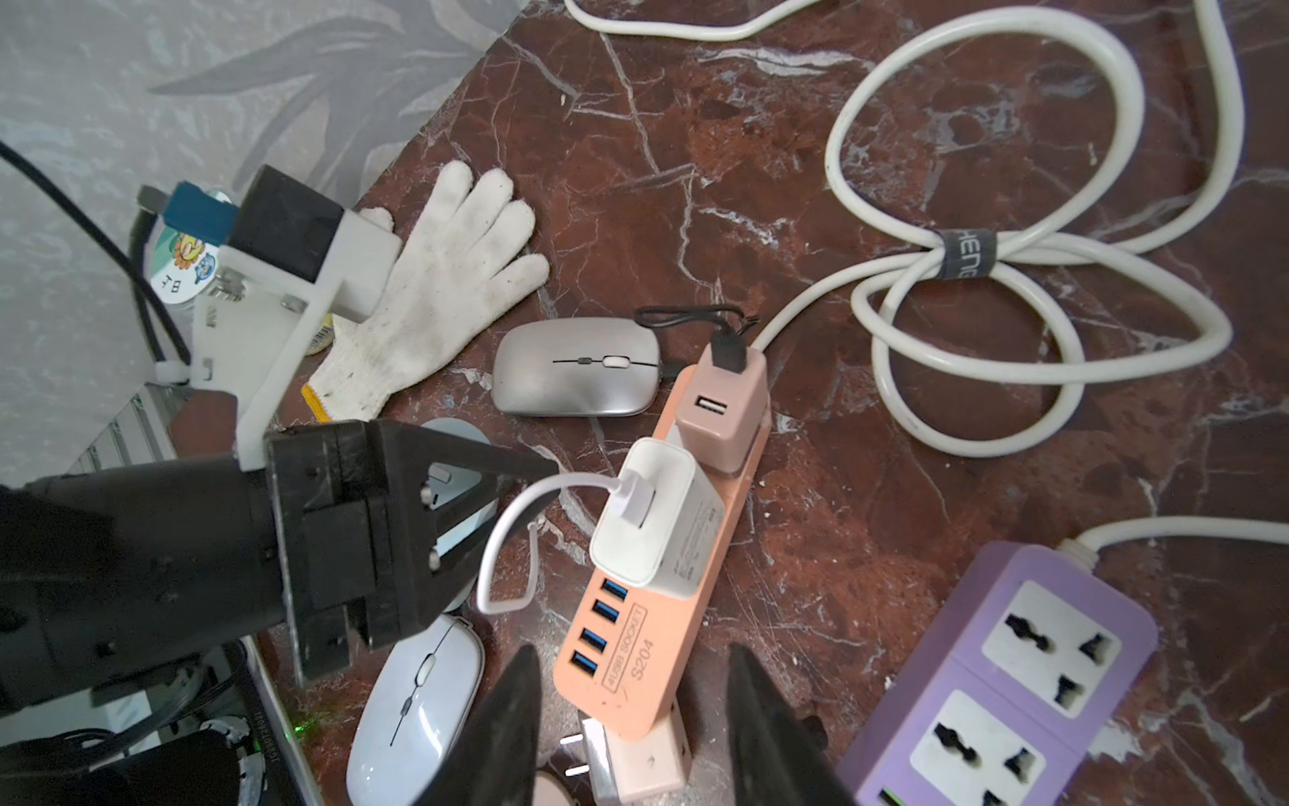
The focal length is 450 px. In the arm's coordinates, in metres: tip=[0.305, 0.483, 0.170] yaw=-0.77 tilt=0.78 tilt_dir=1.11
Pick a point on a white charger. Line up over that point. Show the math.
White charger: at (662, 516)
Going straight down, the gripper lands at: (708, 600)
Gap right in the image ≈ -0.004 m
Gap up in the image ≈ 0.030 m
Image right, in the arm's axes = (cos(yaw), sin(yaw)) = (cos(-0.77), sin(-0.77)) = (0.718, -0.696)
Image up, in the arm's axes = (-sin(yaw), cos(yaw)) = (0.696, 0.718)
Move = gap right * image right + gap up * image up = -0.004 * (0.718, -0.696) + 0.030 * (0.696, 0.718) = (0.018, 0.024) m
New position = tip + move = (0.305, 0.483) + (0.018, 0.024) = (0.323, 0.507) m
Distance to move = sqrt(0.018^2 + 0.024^2) = 0.030 m
Lined up already (within 0.02 m)? 0.030 >= 0.02, so no
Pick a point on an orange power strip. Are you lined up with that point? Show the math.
Orange power strip: at (648, 649)
Going straight down, the gripper lands at: (708, 600)
Gap right in the image ≈ -0.024 m
Gap up in the image ≈ -0.018 m
Image right, in the arm's axes = (cos(yaw), sin(yaw)) = (cos(-0.77), sin(-0.77)) = (0.718, -0.696)
Image up, in the arm's axes = (-sin(yaw), cos(yaw)) = (0.696, 0.718)
Move = gap right * image right + gap up * image up = -0.024 * (0.718, -0.696) + (-0.018) * (0.696, 0.718) = (-0.030, 0.004) m
New position = tip + move = (0.305, 0.483) + (-0.030, 0.004) = (0.275, 0.487) m
Distance to move = sqrt((-0.030)^2 + 0.004^2) = 0.030 m
Lined up (within 0.02 m)? 0.030 >= 0.02, so no
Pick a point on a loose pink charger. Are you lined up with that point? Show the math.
Loose pink charger: at (645, 764)
Going straight down, the gripper lands at: (708, 600)
Gap right in the image ≈ -0.033 m
Gap up in the image ≈ -0.068 m
Image right, in the arm's axes = (cos(yaw), sin(yaw)) = (cos(-0.77), sin(-0.77)) = (0.718, -0.696)
Image up, in the arm's axes = (-sin(yaw), cos(yaw)) = (0.696, 0.718)
Move = gap right * image right + gap up * image up = -0.033 * (0.718, -0.696) + (-0.068) * (0.696, 0.718) = (-0.071, -0.026) m
New position = tip + move = (0.305, 0.483) + (-0.071, -0.026) = (0.234, 0.457) m
Distance to move = sqrt((-0.071)^2 + (-0.026)^2) = 0.076 m
Lined up (within 0.02 m)? 0.076 >= 0.02, so no
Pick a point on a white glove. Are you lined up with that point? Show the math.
White glove: at (447, 280)
Going straight down, the gripper lands at: (708, 600)
Gap right in the image ≈ -0.183 m
Gap up in the image ≈ 0.193 m
Image right, in the arm's axes = (cos(yaw), sin(yaw)) = (cos(-0.77), sin(-0.77)) = (0.718, -0.696)
Image up, in the arm's axes = (-sin(yaw), cos(yaw)) = (0.696, 0.718)
Move = gap right * image right + gap up * image up = -0.183 * (0.718, -0.696) + 0.193 * (0.696, 0.718) = (0.003, 0.266) m
New position = tip + move = (0.305, 0.483) + (0.003, 0.266) = (0.308, 0.749) m
Distance to move = sqrt(0.003^2 + 0.266^2) = 0.266 m
Lined up (within 0.02 m)? 0.266 >= 0.02, so no
